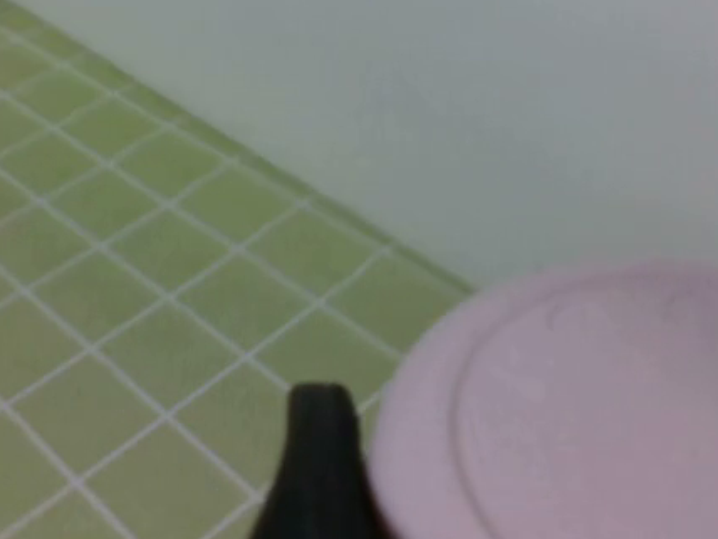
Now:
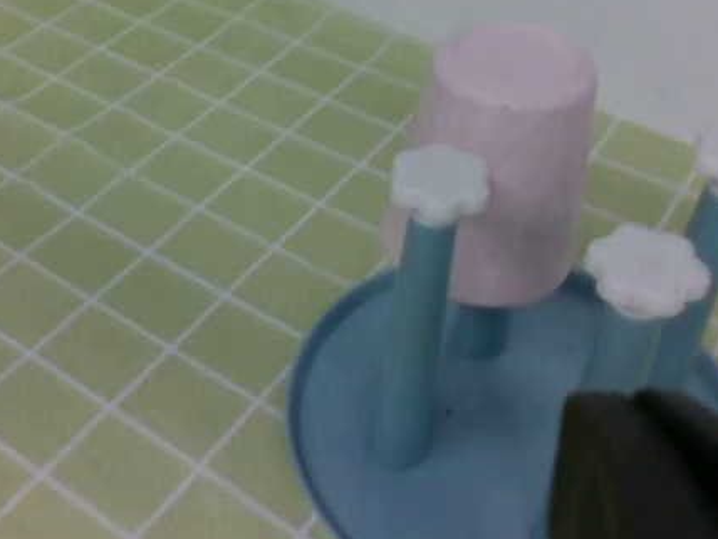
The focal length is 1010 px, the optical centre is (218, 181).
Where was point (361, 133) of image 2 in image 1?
hidden
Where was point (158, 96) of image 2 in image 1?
[83, 403]
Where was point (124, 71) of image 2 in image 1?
[51, 347]
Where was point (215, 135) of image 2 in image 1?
[144, 498]
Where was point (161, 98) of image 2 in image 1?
[86, 407]
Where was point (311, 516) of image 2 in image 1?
out of view
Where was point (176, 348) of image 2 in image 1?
out of view
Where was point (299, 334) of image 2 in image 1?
out of view
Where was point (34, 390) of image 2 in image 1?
out of view
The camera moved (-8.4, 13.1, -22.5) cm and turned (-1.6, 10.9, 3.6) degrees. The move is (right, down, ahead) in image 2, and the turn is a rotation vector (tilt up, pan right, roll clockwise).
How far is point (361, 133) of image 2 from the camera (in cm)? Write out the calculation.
Match in image 1: hidden, so can't triangulate
Depth by eye: about 57.1 cm
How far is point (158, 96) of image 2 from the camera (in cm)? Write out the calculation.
Match in image 1: (83, 403)
Lens distortion: small
With the camera's turn undone = (83, 403) rotated by (1.6, -10.9, -3.6) degrees = (-104, 397)
Parallax in y = 397 - 96 = 301 px
Pixels from centre = 397 - 181 = 216 px
Depth = (focal length * move down - pixels from centre * move ahead) / parallax = (1010 * 13.1 - 216 * (-22.5)) / 301 = (13231 - (-4860)) / 301 = 18091 / 301 = 60.1 cm
